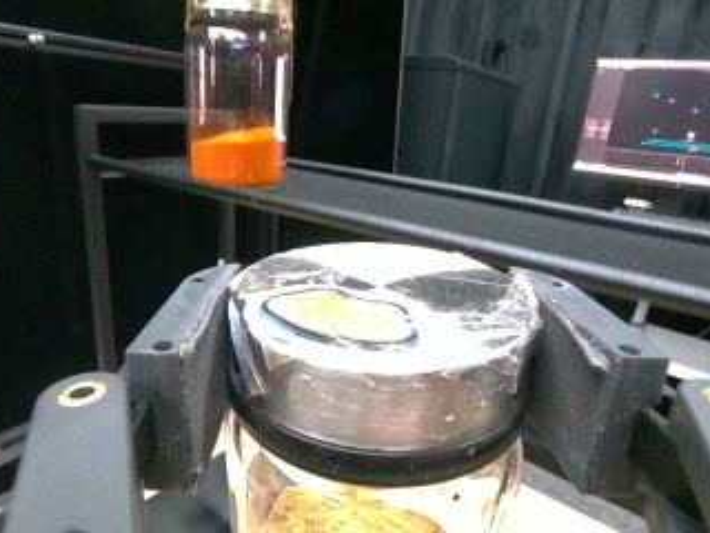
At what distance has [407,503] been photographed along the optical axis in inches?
2.95

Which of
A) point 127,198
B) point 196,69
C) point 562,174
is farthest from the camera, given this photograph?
point 562,174

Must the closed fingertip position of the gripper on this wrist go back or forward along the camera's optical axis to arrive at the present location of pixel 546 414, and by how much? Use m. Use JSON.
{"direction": "back", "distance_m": 0.025}

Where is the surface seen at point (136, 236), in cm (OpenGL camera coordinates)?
(-55.6, 7.6, -119.3)

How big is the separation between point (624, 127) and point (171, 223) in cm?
148.0

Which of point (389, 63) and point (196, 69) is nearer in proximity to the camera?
point (196, 69)

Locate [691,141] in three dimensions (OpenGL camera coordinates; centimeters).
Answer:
(104.9, 39.3, -155.7)

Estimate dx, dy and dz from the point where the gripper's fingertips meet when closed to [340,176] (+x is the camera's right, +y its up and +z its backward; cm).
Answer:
(-1.3, 6.5, -19.2)

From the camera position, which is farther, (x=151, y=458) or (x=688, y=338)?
(x=688, y=338)

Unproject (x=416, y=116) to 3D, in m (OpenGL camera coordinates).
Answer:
(0.203, 0.505, -1.639)

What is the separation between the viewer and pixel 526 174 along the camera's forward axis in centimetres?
205.4

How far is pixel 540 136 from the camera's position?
200.8 cm

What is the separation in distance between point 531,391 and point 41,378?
1.292m

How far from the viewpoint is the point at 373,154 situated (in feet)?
4.359

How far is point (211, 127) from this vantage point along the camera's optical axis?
0.786 ft

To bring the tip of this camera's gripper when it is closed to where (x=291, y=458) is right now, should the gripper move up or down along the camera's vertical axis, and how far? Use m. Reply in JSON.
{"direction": "down", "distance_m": 0.022}

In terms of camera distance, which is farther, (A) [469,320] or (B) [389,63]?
(B) [389,63]

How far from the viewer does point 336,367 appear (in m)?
0.070

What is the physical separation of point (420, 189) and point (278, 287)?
0.634ft

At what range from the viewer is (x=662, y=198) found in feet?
5.586

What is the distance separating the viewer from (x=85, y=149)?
30.0cm

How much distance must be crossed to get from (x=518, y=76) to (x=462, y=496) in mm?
2215

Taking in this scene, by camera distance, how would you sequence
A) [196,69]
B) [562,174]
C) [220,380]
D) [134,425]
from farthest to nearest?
[562,174] > [196,69] > [220,380] > [134,425]

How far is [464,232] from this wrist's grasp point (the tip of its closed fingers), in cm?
7.7

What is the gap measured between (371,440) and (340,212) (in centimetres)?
12.8

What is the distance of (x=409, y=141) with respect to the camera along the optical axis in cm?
167.0
